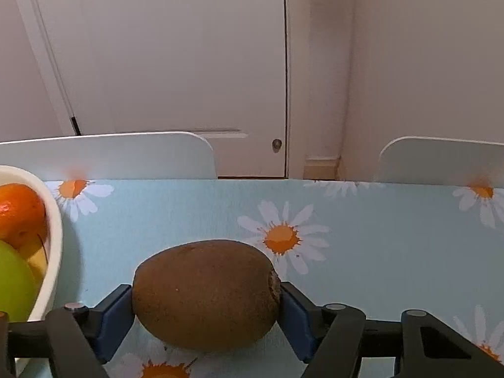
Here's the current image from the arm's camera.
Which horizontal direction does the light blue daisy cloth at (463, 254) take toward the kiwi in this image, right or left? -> Left.
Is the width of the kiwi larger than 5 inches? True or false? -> False.
